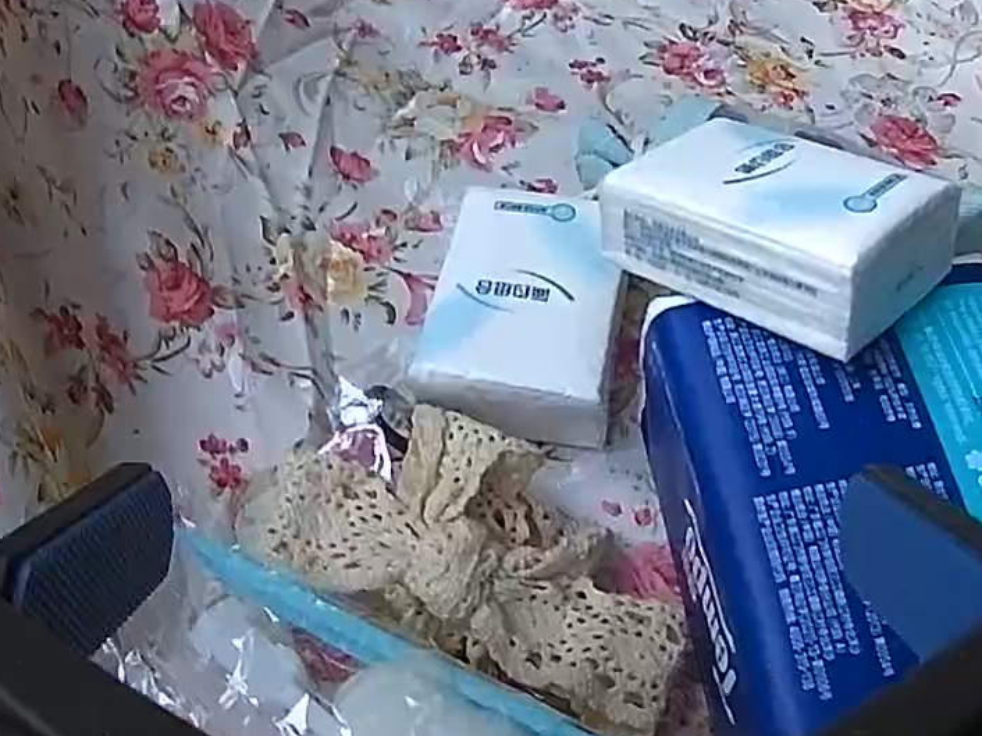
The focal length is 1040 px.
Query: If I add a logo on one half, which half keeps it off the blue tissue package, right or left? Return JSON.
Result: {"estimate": "left"}
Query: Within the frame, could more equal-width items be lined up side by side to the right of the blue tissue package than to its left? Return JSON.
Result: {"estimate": "no"}
